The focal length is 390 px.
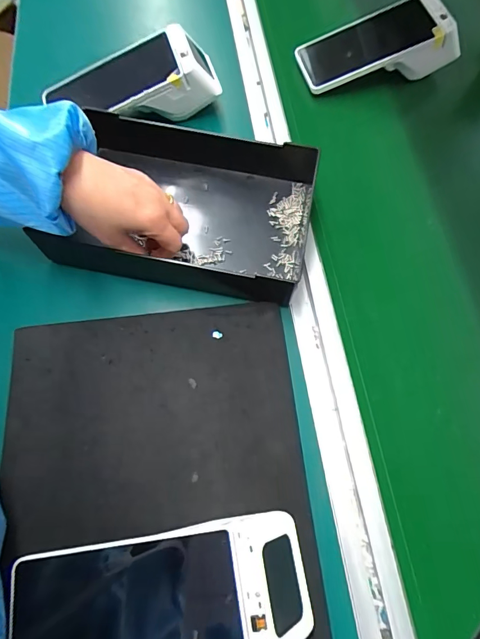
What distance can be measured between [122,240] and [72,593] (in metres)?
0.28

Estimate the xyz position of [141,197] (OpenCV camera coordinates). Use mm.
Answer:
(-82, -101, 323)

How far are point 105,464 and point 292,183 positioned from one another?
342 millimetres

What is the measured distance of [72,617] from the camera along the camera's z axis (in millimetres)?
294

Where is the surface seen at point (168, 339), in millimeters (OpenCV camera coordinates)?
(-67, 19, 365)

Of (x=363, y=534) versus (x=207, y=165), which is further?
(x=207, y=165)

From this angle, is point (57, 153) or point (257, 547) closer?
point (257, 547)

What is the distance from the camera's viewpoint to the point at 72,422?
33.8 centimetres

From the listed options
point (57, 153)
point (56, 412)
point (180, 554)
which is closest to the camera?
point (57, 153)

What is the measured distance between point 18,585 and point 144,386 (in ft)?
0.55

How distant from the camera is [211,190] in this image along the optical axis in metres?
0.44

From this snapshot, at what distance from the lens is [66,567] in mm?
303

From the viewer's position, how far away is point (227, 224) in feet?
1.37

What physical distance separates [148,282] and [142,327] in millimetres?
55

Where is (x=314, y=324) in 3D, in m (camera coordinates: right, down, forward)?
(0.077, 0.006, 0.400)

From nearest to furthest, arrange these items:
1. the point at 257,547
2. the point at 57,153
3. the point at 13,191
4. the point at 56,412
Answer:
the point at 257,547
the point at 57,153
the point at 13,191
the point at 56,412

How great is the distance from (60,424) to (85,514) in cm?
7.8

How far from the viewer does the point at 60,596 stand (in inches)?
11.58

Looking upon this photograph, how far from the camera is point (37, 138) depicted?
27.1 cm

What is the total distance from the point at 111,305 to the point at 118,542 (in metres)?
0.22

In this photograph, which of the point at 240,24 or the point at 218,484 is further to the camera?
the point at 240,24

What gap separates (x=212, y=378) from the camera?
353 mm

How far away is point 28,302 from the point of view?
0.39 m
